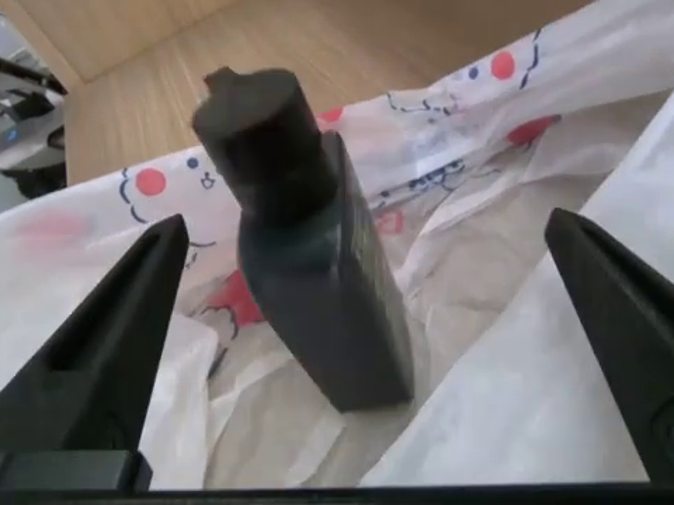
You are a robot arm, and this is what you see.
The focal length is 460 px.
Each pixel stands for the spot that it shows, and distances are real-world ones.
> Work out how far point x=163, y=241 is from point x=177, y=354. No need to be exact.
124 millimeters.
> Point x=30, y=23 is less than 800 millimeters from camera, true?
Yes.
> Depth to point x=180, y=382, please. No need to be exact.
207 millimeters.
